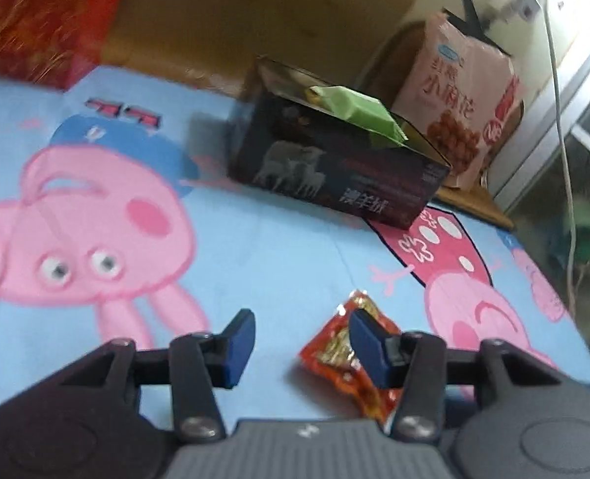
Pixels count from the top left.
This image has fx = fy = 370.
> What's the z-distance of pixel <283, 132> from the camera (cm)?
Depth: 28 cm.
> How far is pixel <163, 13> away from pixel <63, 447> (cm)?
Somewhere around 46 cm.
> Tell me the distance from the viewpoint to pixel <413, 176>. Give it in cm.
About 33 cm.
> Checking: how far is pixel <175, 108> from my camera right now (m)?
I'd estimate 0.35 m.
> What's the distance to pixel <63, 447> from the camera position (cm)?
It's about 5 cm away.
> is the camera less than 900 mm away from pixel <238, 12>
yes
